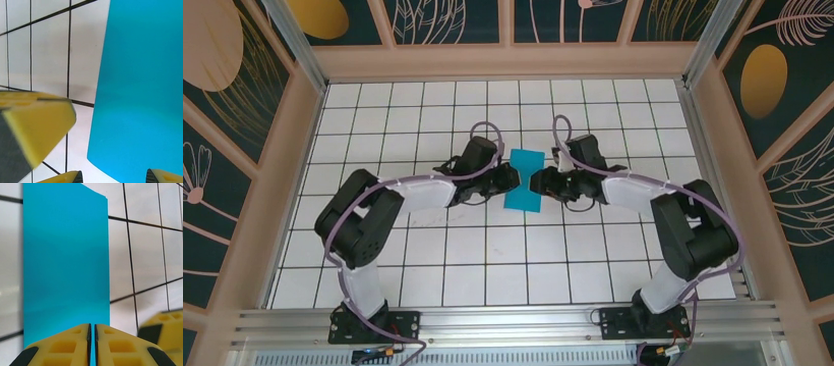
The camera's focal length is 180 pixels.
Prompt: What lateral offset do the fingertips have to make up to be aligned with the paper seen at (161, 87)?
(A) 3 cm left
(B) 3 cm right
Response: B

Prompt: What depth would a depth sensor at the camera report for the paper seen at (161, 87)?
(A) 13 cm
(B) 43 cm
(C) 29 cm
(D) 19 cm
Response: A

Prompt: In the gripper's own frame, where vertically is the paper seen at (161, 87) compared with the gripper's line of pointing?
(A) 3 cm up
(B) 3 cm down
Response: A

